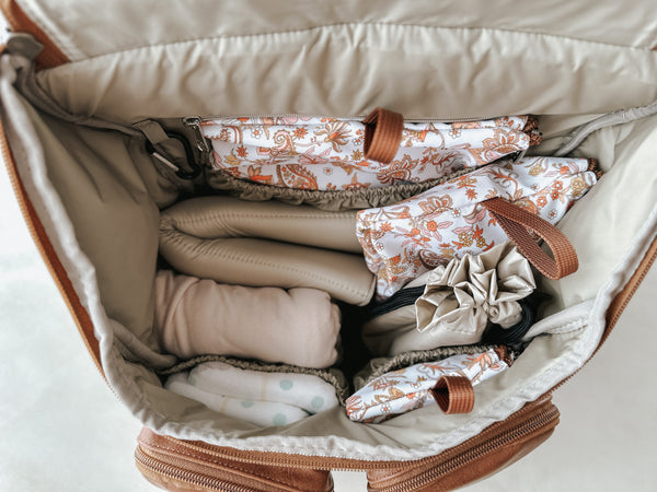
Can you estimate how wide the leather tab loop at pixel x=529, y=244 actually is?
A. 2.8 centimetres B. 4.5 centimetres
A
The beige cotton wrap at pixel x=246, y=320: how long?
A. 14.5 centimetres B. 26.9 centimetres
A
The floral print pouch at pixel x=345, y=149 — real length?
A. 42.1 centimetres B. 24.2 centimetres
B
